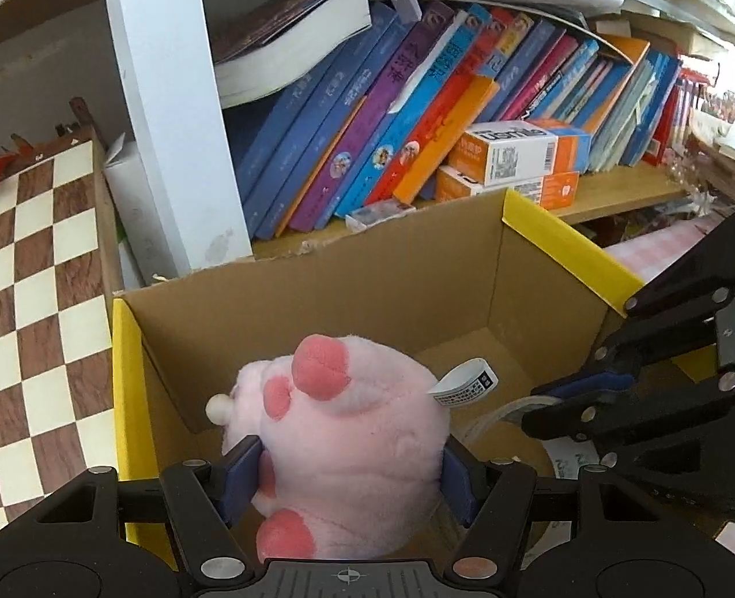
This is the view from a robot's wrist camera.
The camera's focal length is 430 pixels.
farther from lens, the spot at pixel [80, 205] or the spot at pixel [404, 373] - The spot at pixel [80, 205]
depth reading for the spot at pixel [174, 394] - 22.7 centimeters
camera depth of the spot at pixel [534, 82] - 37.2 centimeters
